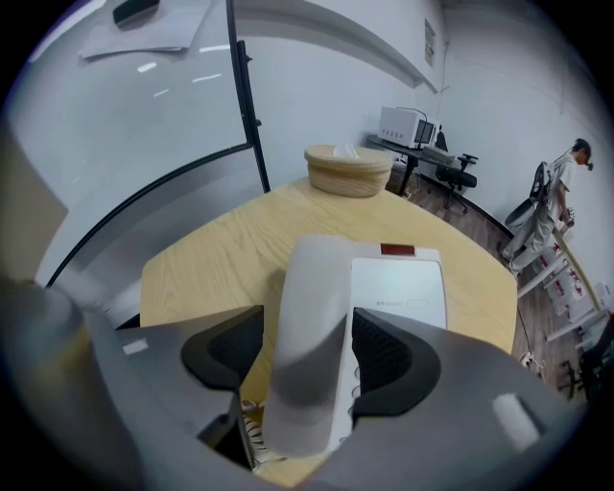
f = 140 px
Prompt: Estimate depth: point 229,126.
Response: Point 229,126 lies at roughly 32.7 cm from the camera.

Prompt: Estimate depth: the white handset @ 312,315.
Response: The white handset @ 312,315 lies at roughly 9.3 cm from the camera.

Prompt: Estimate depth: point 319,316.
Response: Point 319,316 lies at roughly 9.2 cm from the camera.

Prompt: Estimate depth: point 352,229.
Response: Point 352,229 lies at roughly 26.1 cm from the camera.

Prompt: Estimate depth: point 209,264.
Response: Point 209,264 lies at roughly 23.1 cm from the camera.

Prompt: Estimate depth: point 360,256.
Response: Point 360,256 lies at roughly 13.8 cm from the camera.

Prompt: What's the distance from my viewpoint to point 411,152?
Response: From where the picture was taken, point 411,152 is about 71.2 cm away.

